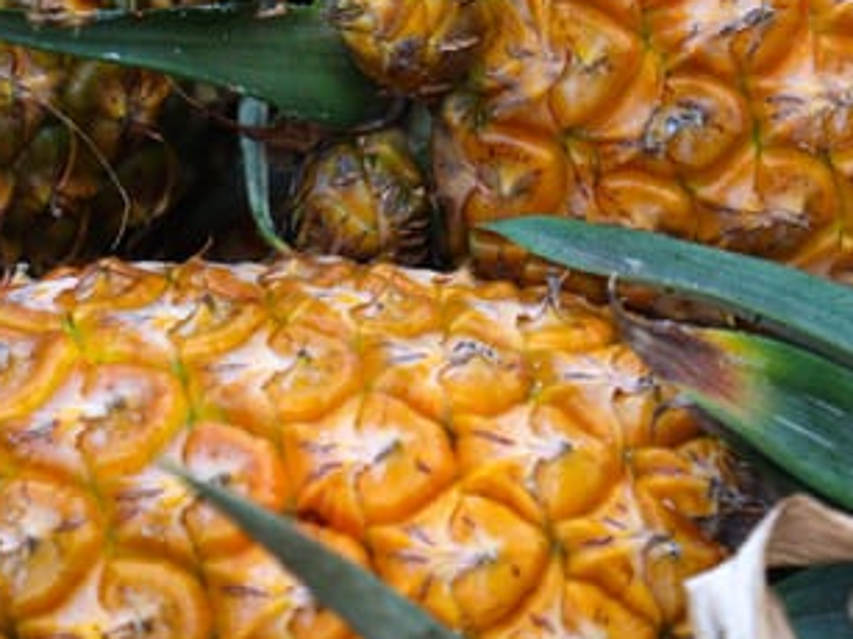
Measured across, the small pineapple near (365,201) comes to 1.2 inches.
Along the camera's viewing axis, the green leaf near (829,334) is 23.1 inches out.
